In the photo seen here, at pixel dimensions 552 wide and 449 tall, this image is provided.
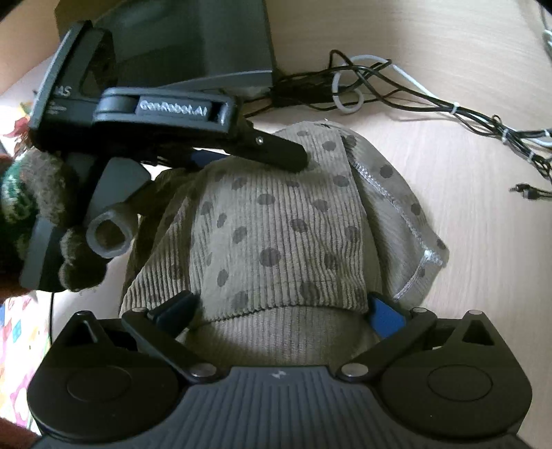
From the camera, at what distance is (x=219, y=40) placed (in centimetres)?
21.4

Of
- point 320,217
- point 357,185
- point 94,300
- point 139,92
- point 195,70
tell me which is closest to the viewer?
point 139,92

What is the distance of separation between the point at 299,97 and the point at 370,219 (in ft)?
1.022

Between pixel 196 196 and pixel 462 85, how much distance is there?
14.89 inches

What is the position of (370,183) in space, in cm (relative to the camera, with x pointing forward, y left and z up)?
(15.8, -5.8, 3.4)

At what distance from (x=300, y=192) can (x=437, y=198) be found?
5.98 inches

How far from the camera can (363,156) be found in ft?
0.529

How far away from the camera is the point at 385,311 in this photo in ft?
0.325

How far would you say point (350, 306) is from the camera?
0.102m

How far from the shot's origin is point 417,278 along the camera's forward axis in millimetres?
153

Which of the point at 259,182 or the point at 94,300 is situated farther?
the point at 94,300

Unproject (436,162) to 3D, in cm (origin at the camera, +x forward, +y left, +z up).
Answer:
(23.7, -17.1, 8.0)

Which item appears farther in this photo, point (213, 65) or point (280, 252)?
point (213, 65)

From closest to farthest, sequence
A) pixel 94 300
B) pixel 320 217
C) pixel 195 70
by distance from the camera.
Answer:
pixel 320 217 → pixel 94 300 → pixel 195 70

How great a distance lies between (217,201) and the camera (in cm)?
14.7

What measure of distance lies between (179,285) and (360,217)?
0.105 meters

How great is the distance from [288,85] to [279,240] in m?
0.366

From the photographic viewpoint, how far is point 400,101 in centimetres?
32.0

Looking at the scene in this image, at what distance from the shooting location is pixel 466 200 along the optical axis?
0.198 metres

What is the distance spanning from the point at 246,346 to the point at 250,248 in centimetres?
4.3

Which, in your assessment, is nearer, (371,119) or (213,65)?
(213,65)

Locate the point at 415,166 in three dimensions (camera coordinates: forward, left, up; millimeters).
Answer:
(239, -142, 73)

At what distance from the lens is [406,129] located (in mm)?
286
